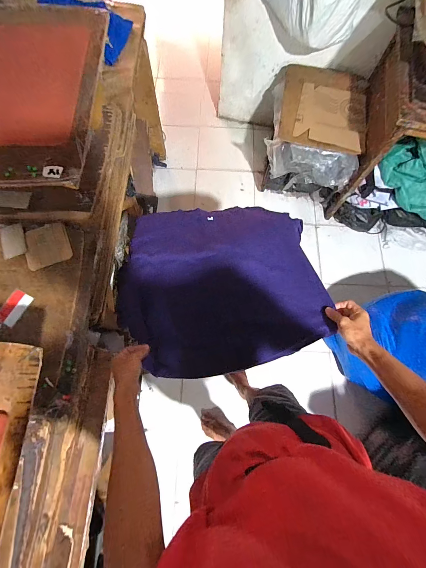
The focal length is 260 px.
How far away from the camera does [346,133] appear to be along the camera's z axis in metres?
1.358

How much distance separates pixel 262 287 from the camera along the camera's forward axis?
667 mm

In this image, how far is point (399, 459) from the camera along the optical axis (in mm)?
1097

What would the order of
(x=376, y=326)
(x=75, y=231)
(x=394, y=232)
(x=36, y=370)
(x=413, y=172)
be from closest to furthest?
(x=36, y=370) < (x=75, y=231) < (x=376, y=326) < (x=413, y=172) < (x=394, y=232)

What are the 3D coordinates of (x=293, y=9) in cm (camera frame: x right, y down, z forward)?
(39.0, -133.1, 125.1)

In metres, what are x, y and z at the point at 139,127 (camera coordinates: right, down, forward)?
(-0.417, -0.881, 1.455)

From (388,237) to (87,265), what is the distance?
1.794 meters

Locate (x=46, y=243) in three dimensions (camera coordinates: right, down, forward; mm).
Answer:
(-438, -108, 679)

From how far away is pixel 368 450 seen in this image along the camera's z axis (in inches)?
48.14

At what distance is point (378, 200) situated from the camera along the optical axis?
150.7 cm

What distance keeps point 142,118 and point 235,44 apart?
2.447 feet

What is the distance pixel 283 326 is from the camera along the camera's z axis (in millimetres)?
650

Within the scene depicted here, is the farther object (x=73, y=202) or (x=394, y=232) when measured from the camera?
(x=394, y=232)

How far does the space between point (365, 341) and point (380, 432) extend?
1.024 metres

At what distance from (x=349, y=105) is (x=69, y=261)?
1.683 meters

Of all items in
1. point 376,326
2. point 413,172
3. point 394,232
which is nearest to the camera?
point 376,326

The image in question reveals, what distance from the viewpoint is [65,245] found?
68.1 centimetres

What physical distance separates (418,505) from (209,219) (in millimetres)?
691

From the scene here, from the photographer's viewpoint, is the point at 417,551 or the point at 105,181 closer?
the point at 417,551

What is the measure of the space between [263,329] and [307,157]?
1.128 meters

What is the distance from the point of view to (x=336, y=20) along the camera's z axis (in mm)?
1230

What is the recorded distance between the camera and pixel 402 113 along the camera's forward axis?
102.2 cm
